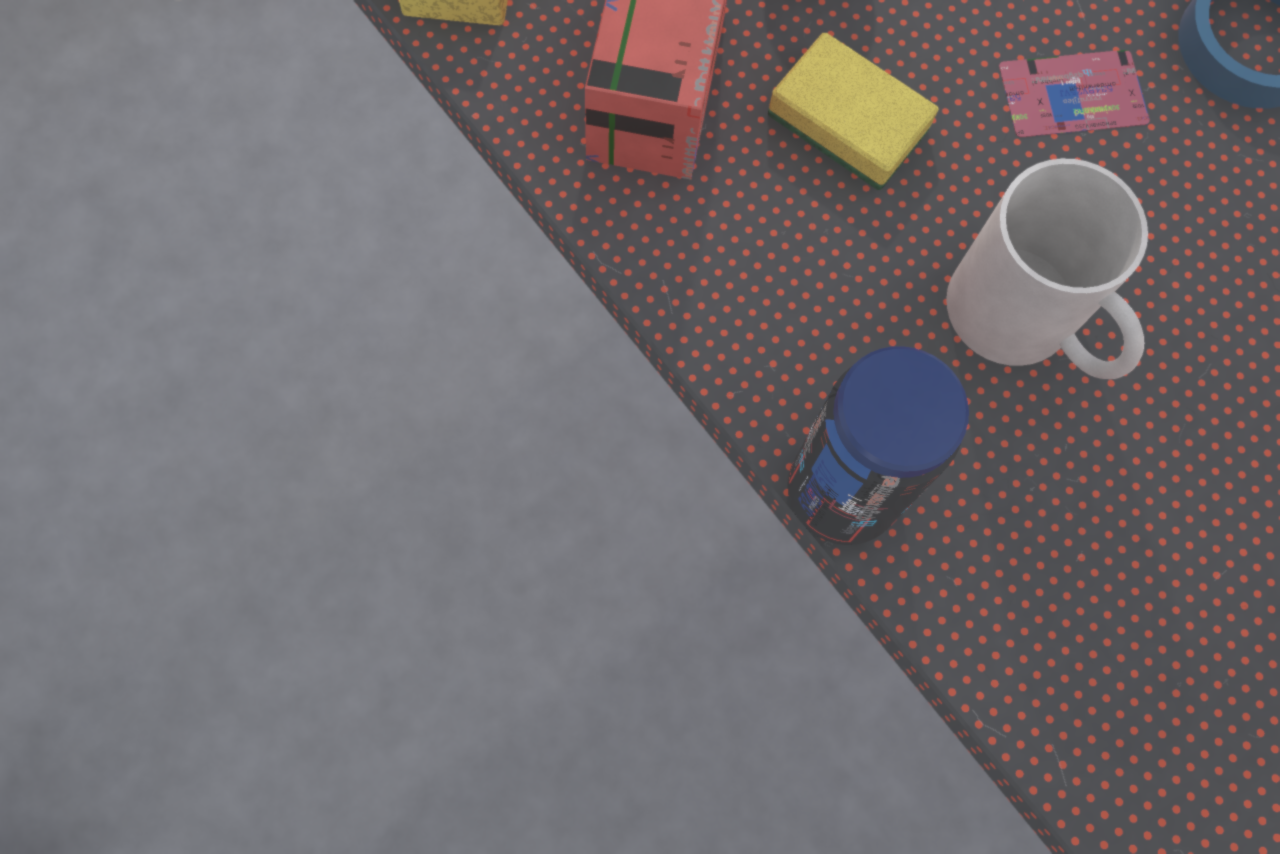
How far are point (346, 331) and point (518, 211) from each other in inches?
11.63

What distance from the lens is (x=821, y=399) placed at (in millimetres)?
733

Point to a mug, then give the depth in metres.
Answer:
(1065, 247), 0.735 metres

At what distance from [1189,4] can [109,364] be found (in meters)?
1.410

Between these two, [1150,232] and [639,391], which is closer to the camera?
[1150,232]

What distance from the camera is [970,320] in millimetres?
724

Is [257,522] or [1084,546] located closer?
[1084,546]

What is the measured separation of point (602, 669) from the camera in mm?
1612

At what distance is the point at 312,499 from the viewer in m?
1.667

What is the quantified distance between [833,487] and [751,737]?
1.038 m

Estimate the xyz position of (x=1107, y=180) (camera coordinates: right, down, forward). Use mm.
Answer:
(245, -129, 666)

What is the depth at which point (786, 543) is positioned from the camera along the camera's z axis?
1.669 metres

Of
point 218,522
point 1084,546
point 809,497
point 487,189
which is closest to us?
point 809,497

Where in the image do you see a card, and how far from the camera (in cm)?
(1073,93), 79.8 cm

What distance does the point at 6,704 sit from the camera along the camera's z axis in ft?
5.173

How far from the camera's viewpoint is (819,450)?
2.009 ft

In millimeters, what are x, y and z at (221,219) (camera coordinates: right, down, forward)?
(-588, -292, 1784)

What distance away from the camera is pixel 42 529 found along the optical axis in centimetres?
164.4

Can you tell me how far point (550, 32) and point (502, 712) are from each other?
100.4 centimetres
